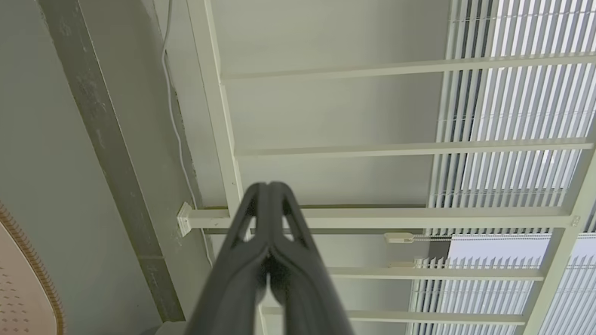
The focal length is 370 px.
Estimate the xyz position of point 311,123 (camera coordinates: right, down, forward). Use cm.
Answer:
(3.7, -13.2, 109.0)

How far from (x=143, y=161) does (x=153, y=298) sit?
15.99 inches

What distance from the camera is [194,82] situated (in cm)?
98.9

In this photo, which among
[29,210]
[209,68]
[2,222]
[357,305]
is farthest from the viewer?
[357,305]

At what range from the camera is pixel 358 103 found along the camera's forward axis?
1054 mm

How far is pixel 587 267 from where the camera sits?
119.9 cm

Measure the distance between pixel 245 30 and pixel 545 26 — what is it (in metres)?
0.691

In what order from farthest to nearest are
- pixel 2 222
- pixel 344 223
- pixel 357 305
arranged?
pixel 357 305 → pixel 344 223 → pixel 2 222

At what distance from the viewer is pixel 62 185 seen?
1.998 feet

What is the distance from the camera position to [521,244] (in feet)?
3.595

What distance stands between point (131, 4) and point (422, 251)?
1.013 metres

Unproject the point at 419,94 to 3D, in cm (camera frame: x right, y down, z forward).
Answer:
(32.6, -19.9, 103.6)

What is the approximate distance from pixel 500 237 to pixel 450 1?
0.650 meters

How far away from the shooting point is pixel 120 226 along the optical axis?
0.794 meters

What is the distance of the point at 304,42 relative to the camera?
97.3cm

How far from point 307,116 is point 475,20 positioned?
1.528 feet

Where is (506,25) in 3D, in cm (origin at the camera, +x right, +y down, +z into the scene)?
(45.5, -31.4, 85.0)

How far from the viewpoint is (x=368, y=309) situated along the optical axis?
123.5cm

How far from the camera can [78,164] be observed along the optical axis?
65.7 centimetres

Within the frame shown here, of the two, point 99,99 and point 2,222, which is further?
point 99,99

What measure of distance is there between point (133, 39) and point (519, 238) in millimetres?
1134

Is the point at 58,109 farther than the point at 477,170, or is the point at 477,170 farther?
the point at 477,170

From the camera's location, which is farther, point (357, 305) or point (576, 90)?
point (357, 305)
